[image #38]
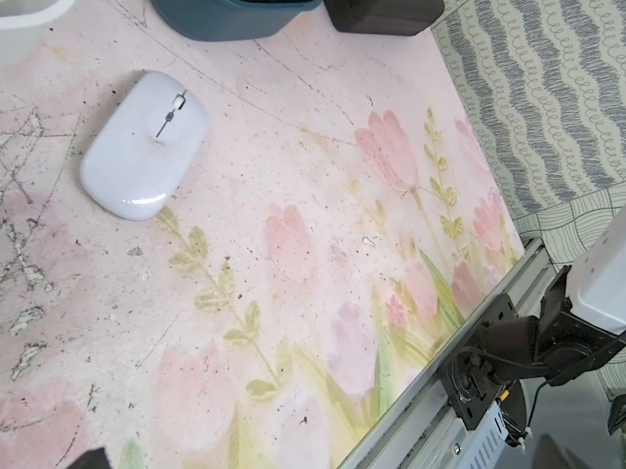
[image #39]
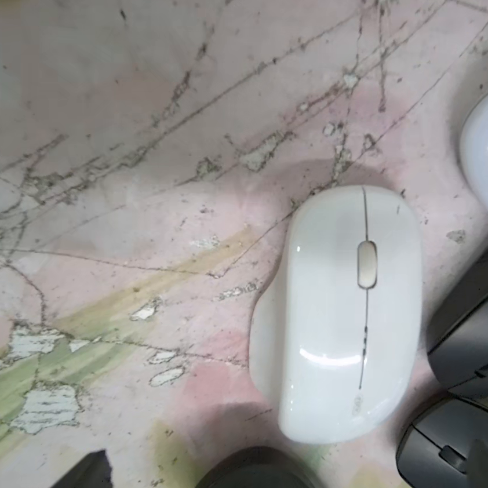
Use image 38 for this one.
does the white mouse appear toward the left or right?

left

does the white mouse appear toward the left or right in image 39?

right

